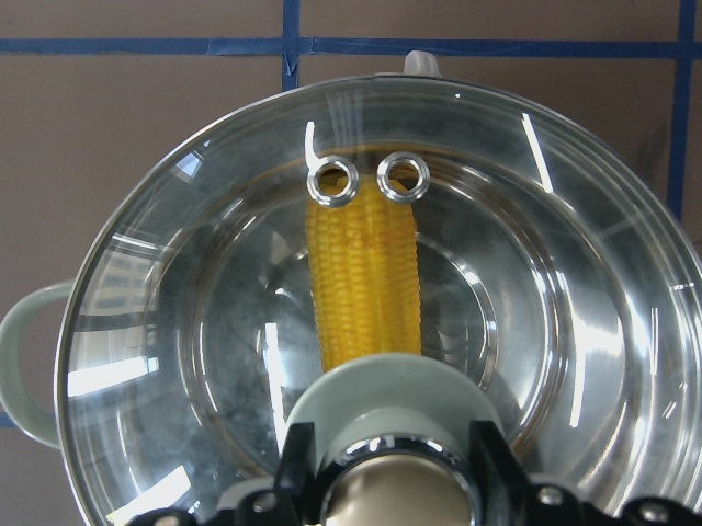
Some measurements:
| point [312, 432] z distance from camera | 14.9 centimeters |
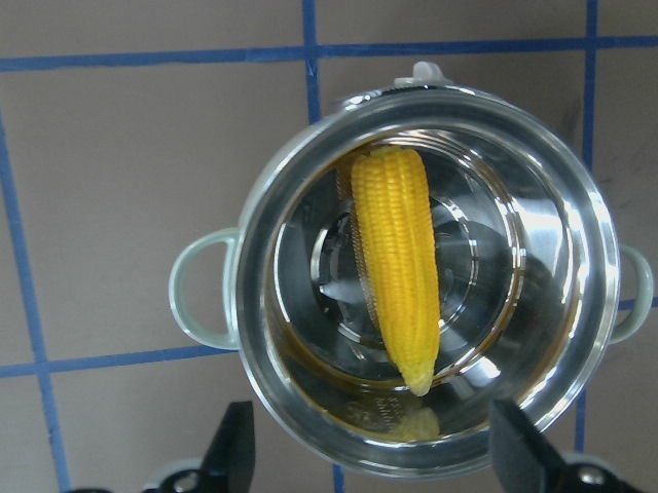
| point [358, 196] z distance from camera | 32.4 centimeters |
